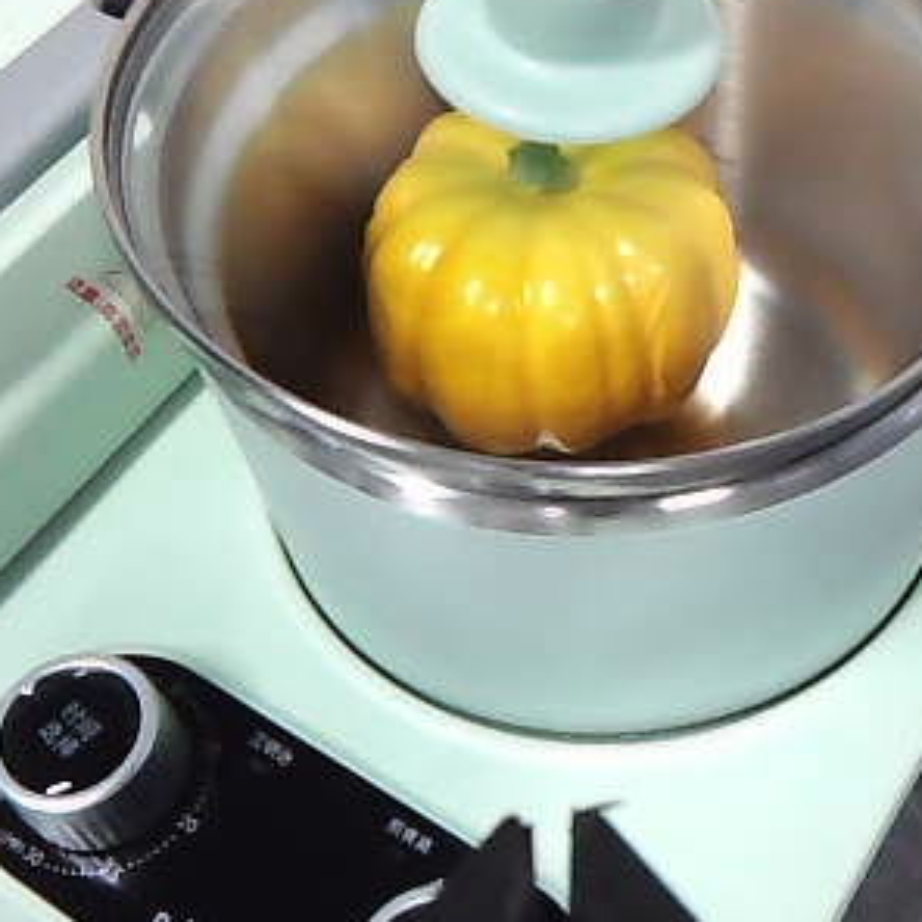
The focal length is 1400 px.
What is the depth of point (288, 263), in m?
0.284
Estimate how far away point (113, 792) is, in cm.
25.3
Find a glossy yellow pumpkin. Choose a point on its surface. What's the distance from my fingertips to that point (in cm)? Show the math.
Where the fingertips would meet: at (556, 862), depth ~ 12.3 cm
Glossy yellow pumpkin: at (552, 281), depth ~ 27.8 cm
Ahead = object depth - fingertip depth = 27.8 - 12.3 = 15.5 cm
Right of the fingertips ~ 0.1 cm
Down from the fingertips ~ -7.8 cm
Distance = sqrt(ahead**2 + right**2 + down**2) = sqrt(15.5**2 + 0.1**2 + (-7.8)**2) = 17.4 cm
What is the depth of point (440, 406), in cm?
29.7
